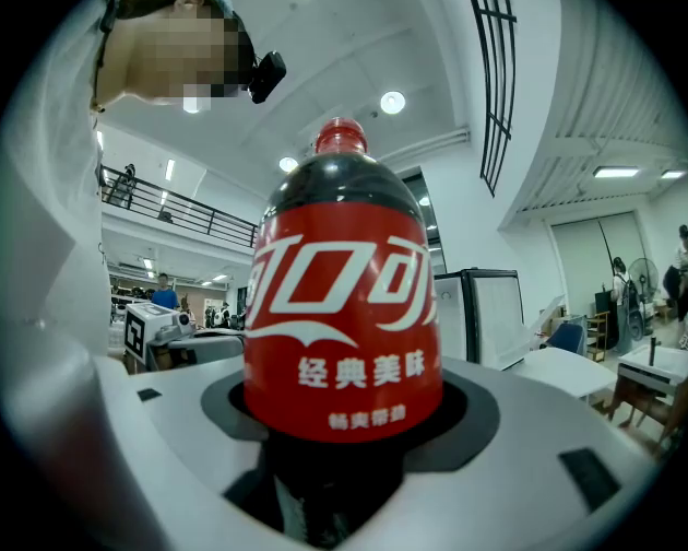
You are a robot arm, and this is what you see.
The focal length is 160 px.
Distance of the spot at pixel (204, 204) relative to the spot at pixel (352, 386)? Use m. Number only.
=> 4.85
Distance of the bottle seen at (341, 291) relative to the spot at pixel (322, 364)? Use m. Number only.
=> 0.02
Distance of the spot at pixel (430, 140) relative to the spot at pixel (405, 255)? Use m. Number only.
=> 4.69
